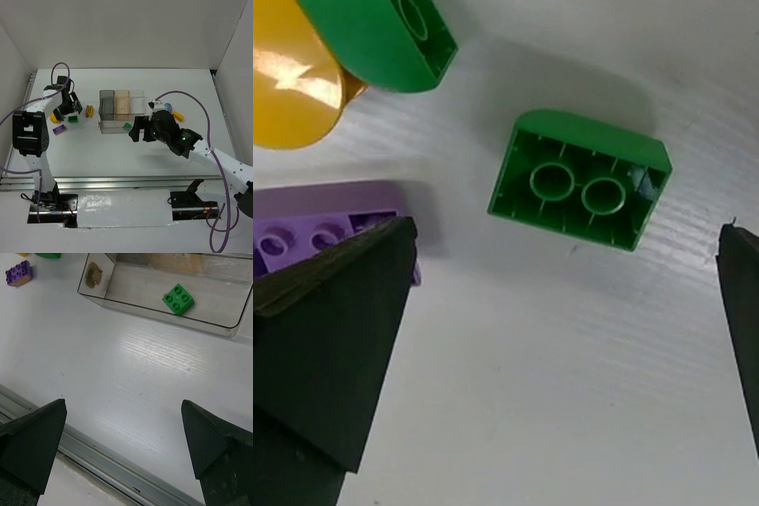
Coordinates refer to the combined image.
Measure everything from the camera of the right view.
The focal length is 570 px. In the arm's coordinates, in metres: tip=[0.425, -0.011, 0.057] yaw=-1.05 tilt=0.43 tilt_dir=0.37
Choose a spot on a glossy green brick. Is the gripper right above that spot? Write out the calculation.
Glossy green brick: at (579, 181)
Spot straight below the gripper: (560, 197)
Offset right in the picture ≈ 0.006 m
Offset up in the picture ≈ 0.005 m
Picture right, in the arm's axes = (cos(yaw), sin(yaw)) = (cos(-1.05), sin(-1.05)) = (0.498, -0.867)
Picture up, in the arm's axes = (-sin(yaw), cos(yaw)) = (0.867, 0.498)
Move = offset right × picture right + offset up × picture up = 0.006 × (0.498, -0.867) + 0.005 × (0.867, 0.498) = (0.007, -0.003) m
Goal = tip + move = (0.425, -0.011) + (0.007, -0.003) = (0.432, -0.014) m
Distance to move = √(0.007² + (-0.003)²) = 0.008 m
Lined up (within 0.02 m)? 0.008 < 0.02, so yes
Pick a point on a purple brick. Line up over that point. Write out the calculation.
Purple brick: at (285, 231)
Spot straight below the gripper: (560, 197)
Offset right in the picture ≈ -0.085 m
Offset up in the picture ≈ -0.012 m
Picture right, in the arm's axes = (cos(yaw), sin(yaw)) = (cos(-1.05), sin(-1.05)) = (0.498, -0.867)
Picture up, in the arm's axes = (-sin(yaw), cos(yaw)) = (0.867, 0.498)
Move = offset right × picture right + offset up × picture up = -0.085 × (0.498, -0.867) + (-0.012) × (0.867, 0.498) = (-0.053, 0.068) m
Goal = tip + move = (0.425, -0.011) + (-0.053, 0.068) = (0.372, 0.057) m
Distance to move = √((-0.053)² + 0.068²) = 0.086 m
Lined up before moving (within 0.02 m)? 0.086 ≥ 0.02, so no
